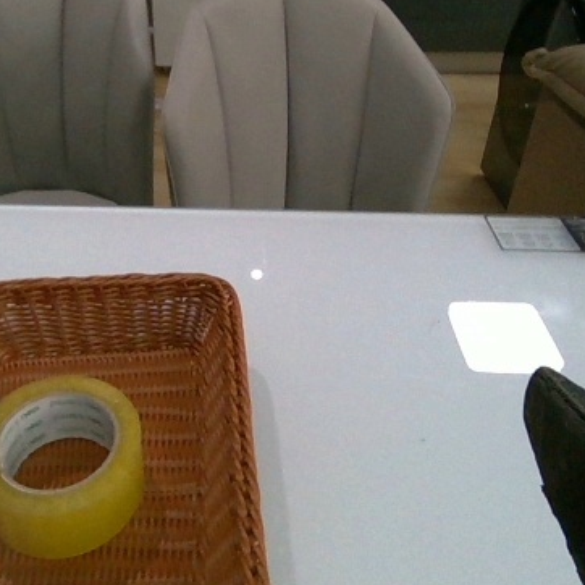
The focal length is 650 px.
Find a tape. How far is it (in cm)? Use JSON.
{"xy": [67, 522], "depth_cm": 38.0}
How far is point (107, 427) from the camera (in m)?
0.456
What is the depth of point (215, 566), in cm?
39.3
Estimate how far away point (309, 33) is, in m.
1.028
